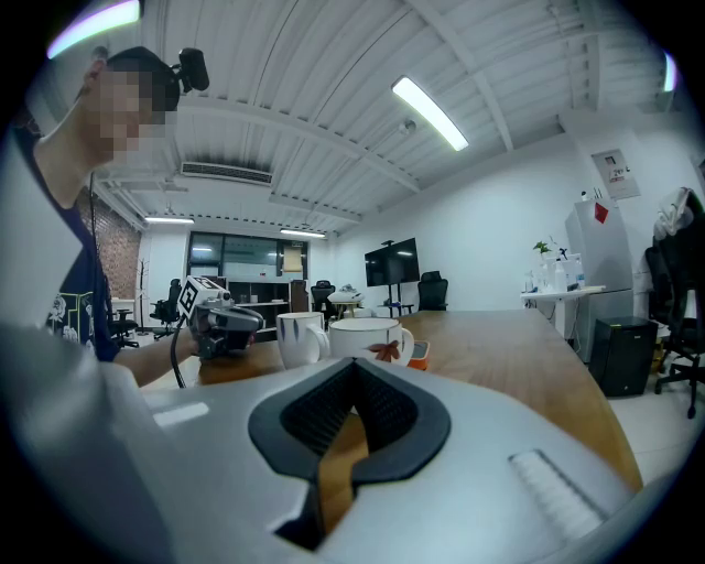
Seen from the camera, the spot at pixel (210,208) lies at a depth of 3.09 m.
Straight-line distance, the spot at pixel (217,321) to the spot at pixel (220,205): 4.39 m.
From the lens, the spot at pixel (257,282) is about 2.01 m away.
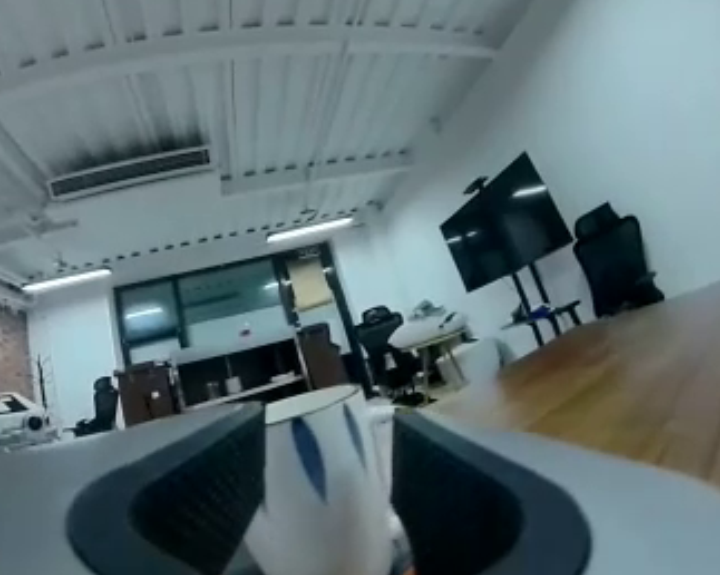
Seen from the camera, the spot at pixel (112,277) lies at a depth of 4.07 m.
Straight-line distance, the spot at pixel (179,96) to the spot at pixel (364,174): 2.33 m.
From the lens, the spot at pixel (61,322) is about 3.75 m away.
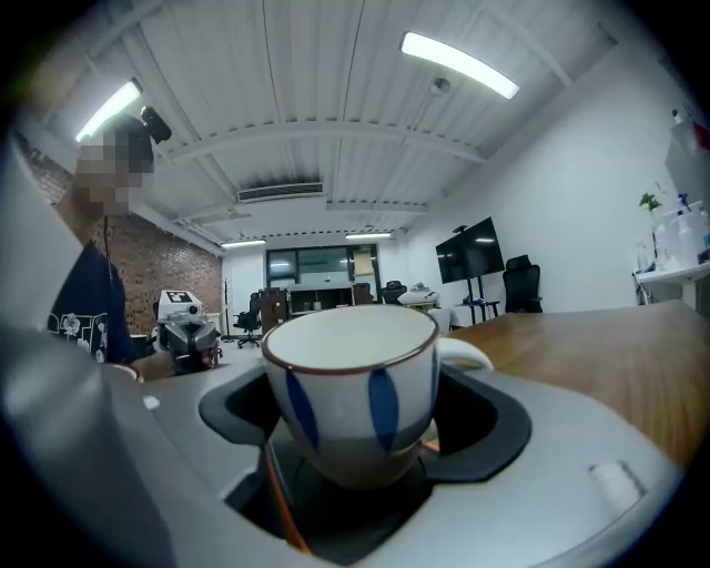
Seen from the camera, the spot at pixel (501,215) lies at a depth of 1.89 m.
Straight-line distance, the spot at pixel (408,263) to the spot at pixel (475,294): 2.63 m.
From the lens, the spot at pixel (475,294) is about 2.43 m away.
